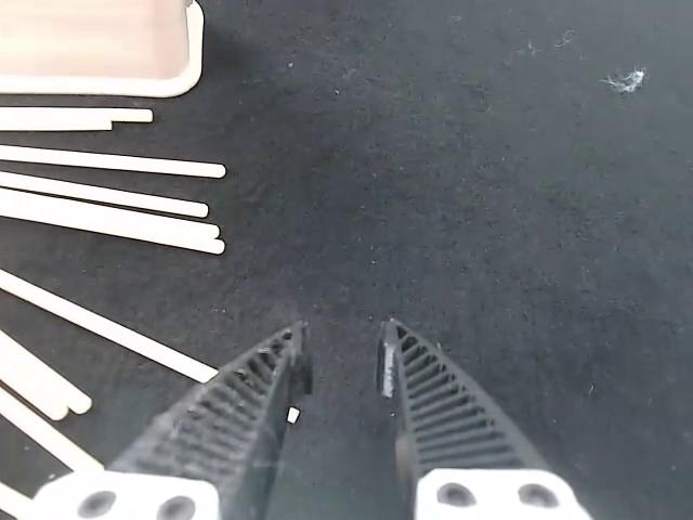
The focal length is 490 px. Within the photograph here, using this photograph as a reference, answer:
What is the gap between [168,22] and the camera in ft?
0.696

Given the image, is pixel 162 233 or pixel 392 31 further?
pixel 392 31

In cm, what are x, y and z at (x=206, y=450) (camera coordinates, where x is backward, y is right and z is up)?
(-8.6, -2.3, -3.4)

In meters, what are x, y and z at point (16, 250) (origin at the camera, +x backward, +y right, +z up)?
(-0.188, -0.123, 0.001)

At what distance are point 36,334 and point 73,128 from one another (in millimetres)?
90

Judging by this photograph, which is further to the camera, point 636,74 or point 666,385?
point 636,74

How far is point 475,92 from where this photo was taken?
24.3 cm

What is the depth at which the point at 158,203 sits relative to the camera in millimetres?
201

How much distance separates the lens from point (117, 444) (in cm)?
16.8

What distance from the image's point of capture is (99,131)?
0.211 meters

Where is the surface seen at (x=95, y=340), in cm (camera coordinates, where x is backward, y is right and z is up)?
(-17.8, -8.8, -3.1)

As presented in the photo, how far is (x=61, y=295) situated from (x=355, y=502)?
129 mm

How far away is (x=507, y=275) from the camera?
0.679ft

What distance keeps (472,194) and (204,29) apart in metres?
0.150

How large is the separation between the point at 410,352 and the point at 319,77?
0.529ft

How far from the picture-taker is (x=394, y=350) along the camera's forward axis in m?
0.120

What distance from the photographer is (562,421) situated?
189 mm

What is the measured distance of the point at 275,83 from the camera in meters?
0.231

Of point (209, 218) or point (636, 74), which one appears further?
point (636, 74)

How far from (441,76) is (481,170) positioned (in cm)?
5.5

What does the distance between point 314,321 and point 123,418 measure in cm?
7.4
